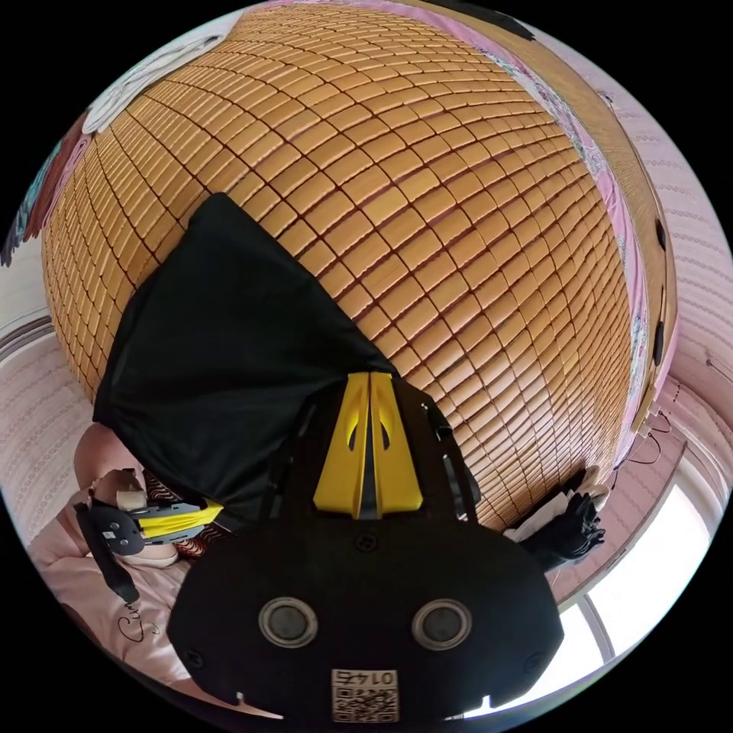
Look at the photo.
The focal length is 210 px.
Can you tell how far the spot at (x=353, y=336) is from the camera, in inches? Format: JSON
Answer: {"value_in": 7.1}
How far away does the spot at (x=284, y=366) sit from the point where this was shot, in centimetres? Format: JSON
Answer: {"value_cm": 17.7}
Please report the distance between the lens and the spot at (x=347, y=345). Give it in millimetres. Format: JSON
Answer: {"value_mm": 182}
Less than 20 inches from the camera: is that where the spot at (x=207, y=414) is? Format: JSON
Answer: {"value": true}
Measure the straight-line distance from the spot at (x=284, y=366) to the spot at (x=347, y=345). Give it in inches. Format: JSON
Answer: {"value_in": 2.3}
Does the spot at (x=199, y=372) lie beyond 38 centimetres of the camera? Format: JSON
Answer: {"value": false}
